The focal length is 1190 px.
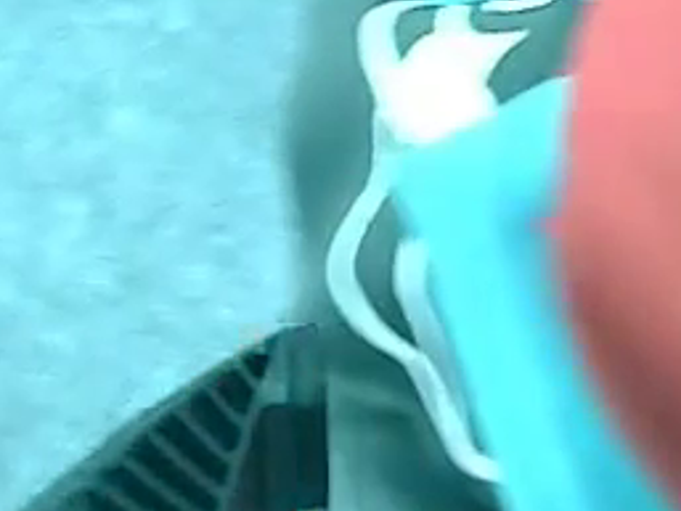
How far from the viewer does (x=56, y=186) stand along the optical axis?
32.7 centimetres

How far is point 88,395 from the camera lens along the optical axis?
0.32 m

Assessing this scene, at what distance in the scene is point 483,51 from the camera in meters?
0.21

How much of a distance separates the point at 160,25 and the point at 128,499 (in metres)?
0.23

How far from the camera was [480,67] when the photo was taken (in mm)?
214

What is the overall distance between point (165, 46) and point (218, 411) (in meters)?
0.22

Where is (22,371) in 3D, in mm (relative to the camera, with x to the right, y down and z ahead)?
(-84, 31, 328)

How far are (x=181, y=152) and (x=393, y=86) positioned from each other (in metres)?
0.11

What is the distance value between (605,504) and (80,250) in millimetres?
168

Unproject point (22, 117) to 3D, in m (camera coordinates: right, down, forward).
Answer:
(-0.087, -0.038, 0.331)

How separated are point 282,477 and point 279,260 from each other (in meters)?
0.19

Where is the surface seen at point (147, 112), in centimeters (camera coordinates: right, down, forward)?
(-5.2, -3.8, 32.0)

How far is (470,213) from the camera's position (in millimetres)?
211

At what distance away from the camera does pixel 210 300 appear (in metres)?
0.31

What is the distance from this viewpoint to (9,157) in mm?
332

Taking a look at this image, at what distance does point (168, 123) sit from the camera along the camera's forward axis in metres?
0.32

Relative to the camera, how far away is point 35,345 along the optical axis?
1.072 ft

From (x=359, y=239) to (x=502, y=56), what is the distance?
1.81 inches
